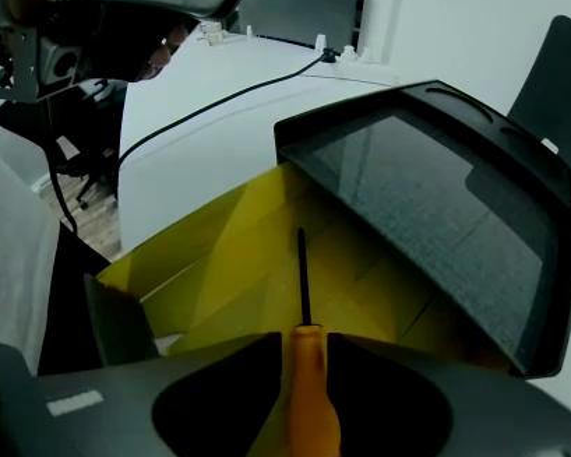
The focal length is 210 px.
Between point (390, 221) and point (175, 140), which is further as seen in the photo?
point (175, 140)

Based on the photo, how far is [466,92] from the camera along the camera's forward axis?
0.337 m

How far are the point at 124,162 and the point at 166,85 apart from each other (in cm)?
33.2

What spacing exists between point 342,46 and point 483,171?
586 mm

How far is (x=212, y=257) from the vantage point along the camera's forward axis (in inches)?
6.41

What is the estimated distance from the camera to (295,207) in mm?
183

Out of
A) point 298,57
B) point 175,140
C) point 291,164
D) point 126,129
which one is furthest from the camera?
point 298,57

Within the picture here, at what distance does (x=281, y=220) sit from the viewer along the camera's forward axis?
0.579ft

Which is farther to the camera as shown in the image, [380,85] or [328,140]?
[380,85]

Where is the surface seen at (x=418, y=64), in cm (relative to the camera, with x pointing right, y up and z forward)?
(33.2, 42.6, 40.2)

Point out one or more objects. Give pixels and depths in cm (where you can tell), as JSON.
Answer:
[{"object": "screwdriver", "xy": [309, 417]}, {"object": "open yellow container", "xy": [224, 263], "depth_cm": 16.0}, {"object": "black lid", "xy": [441, 213], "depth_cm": 10.6}]

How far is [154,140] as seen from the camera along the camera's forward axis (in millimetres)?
284

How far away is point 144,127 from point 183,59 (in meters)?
0.563

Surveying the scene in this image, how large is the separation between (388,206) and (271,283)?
0.310 feet

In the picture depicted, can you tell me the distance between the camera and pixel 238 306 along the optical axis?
0.142 meters

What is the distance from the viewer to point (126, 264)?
12.0 cm

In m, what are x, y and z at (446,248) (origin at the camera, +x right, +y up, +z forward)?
(0.085, -0.010, 0.094)

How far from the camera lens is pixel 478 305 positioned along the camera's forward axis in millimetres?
75
